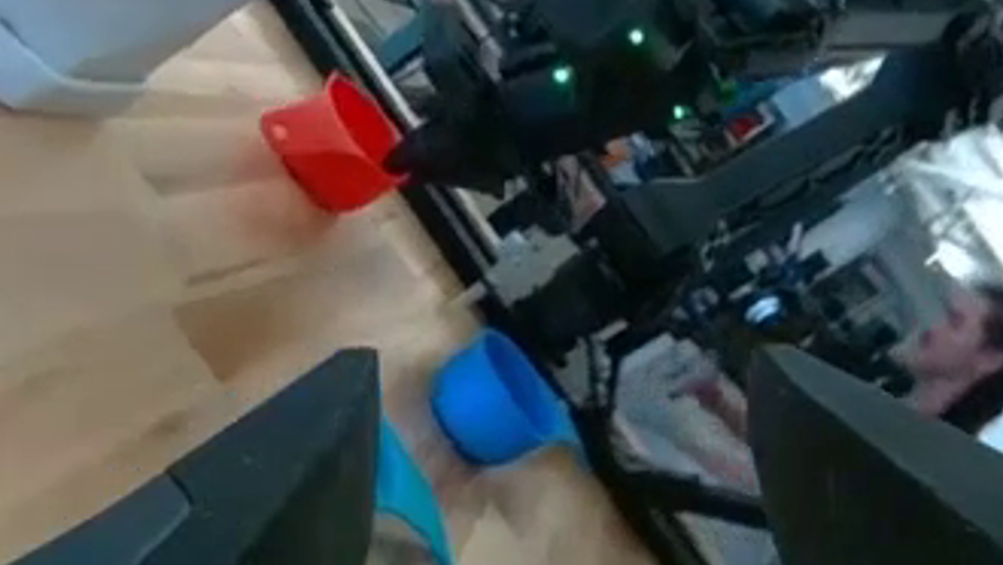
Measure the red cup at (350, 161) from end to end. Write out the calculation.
Real size ~ 7.3 cm
Opposite edges: (306, 99), (375, 195)
Size in pixels = sqrt((375 - 306)**2 + (195 - 99)**2) = 118 px
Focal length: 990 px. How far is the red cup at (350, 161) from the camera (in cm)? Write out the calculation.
Distance = focal length * real size / size in pixels = 990 * 7.3 / 118 = 61.2 cm
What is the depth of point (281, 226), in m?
0.549
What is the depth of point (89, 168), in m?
0.417
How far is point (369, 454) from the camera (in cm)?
9.5
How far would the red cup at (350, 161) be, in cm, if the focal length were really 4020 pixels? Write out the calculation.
Distance = focal length * real size / size in pixels = 4020 * 7.3 / 118 = 248.7 cm
